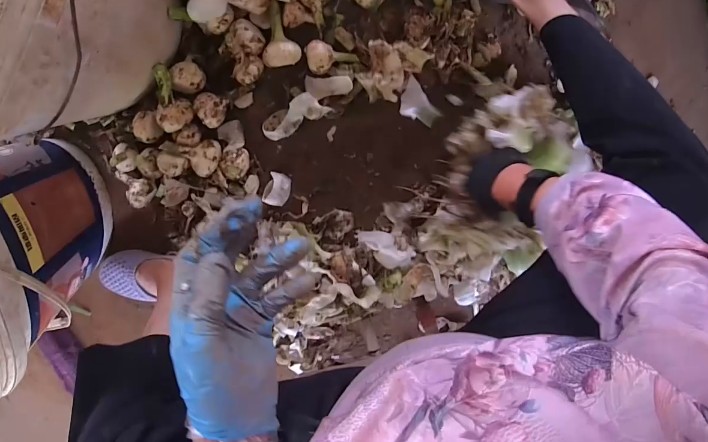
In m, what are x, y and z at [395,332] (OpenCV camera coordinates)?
(0.081, 0.210, 0.671)

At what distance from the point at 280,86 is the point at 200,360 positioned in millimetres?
416

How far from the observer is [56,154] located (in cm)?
40.8

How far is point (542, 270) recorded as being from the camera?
41.3 cm

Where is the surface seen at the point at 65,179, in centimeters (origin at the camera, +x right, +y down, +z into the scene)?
(-40.2, -5.8, 39.7)

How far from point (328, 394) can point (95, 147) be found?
1.707ft

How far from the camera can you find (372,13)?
46.9 centimetres

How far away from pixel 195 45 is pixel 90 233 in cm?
32.1

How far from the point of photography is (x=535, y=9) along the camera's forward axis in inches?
15.65

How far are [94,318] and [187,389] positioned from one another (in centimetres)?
61.9

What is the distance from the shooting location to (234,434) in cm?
18.2

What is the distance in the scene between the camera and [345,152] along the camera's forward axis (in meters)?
0.550

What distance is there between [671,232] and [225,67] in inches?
21.48

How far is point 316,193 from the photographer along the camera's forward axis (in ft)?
1.871

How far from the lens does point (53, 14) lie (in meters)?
0.151

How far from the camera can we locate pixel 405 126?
547mm

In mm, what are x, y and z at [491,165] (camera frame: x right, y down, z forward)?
(189, -75, 476)
